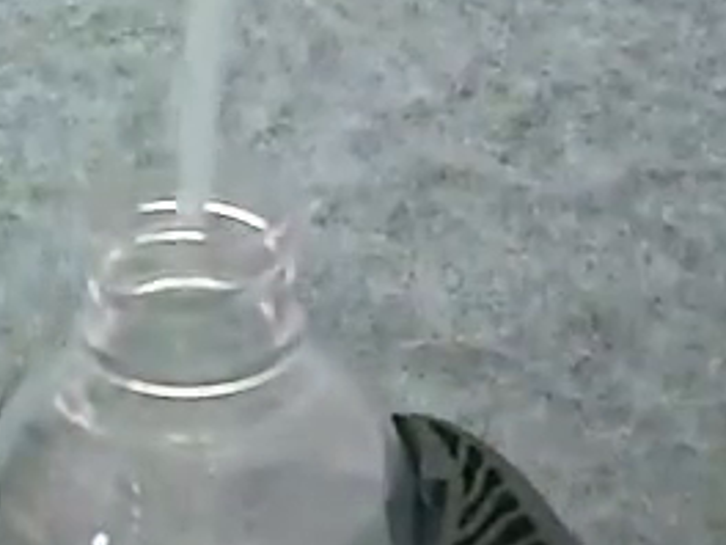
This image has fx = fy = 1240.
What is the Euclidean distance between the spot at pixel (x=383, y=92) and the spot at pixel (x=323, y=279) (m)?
About 0.05 m.
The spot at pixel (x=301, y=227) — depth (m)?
About 0.26 m.
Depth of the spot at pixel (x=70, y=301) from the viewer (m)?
About 0.24 m.
